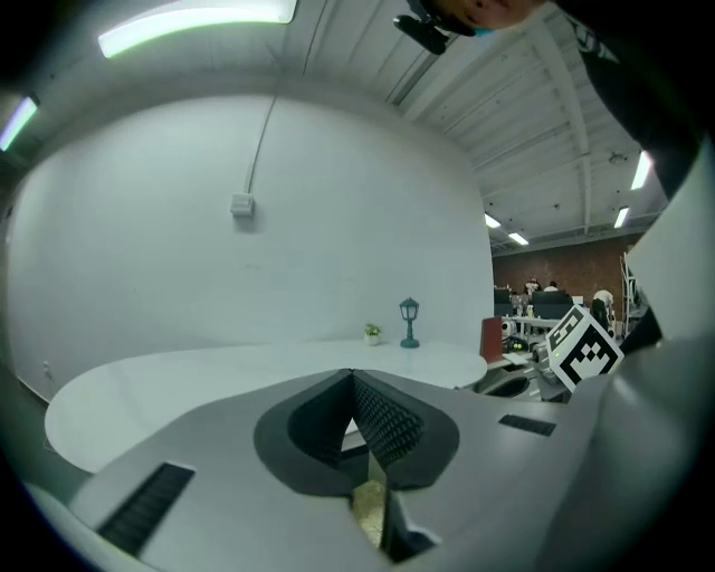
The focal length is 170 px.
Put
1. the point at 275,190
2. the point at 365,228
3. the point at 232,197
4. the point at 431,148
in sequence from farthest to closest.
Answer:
the point at 431,148
the point at 365,228
the point at 275,190
the point at 232,197

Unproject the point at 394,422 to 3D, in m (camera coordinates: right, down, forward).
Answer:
(0.019, 0.064, 0.065)

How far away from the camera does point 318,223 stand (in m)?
0.71

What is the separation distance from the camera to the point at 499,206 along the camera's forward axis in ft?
7.62

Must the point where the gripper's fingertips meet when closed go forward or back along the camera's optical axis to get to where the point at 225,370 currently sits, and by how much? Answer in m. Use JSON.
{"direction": "forward", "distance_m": 0.258}

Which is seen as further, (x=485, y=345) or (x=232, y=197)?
(x=485, y=345)

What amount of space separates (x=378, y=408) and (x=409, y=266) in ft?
2.90

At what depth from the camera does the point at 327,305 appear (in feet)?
2.35

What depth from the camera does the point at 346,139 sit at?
2.543ft

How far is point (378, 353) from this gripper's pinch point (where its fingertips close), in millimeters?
491

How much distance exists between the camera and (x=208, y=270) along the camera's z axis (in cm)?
53.3

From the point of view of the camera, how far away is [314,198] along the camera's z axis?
70.3 centimetres

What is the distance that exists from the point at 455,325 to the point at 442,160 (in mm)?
1306

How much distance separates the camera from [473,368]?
0.38 metres

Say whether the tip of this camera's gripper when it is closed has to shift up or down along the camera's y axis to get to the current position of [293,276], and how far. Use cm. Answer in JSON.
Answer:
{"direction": "up", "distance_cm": 9.2}

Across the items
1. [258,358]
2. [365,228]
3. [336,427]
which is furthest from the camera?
[365,228]

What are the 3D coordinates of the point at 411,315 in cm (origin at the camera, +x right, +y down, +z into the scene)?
(20.8, 10.9, 59.6)

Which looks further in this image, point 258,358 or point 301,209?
point 301,209

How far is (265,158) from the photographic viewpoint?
0.61 metres

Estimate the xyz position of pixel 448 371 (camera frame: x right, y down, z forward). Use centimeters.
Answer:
(24.4, 22.4, 38.1)

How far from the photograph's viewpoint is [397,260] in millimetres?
863

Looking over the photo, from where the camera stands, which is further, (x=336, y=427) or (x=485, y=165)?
(x=485, y=165)

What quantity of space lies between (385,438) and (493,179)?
2.91m

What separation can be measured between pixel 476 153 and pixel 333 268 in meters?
2.12

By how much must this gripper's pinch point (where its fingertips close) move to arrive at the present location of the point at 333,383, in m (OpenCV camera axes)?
(-0.020, 0.002, -0.023)

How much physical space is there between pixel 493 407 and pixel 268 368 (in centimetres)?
50.5

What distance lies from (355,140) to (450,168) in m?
0.88
